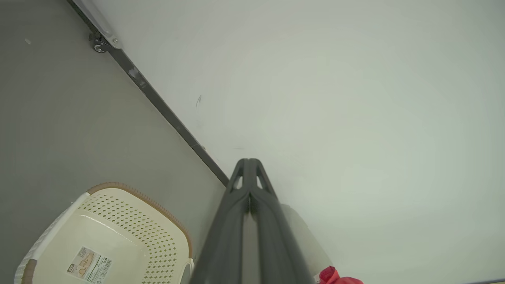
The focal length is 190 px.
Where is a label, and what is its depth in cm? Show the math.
Pixel: (90, 265)
Edge pixels: (74, 259), (107, 273)
Apparent size = √((107 - 74)² + (273 - 259)²) = 36 px
Real size ≈ 8.1 cm
Depth = focal length · real size / apparent size = 190 · 8.1 / 36 = 42.8 cm
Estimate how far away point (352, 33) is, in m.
0.58
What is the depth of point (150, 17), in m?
0.60
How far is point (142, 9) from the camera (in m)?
0.59
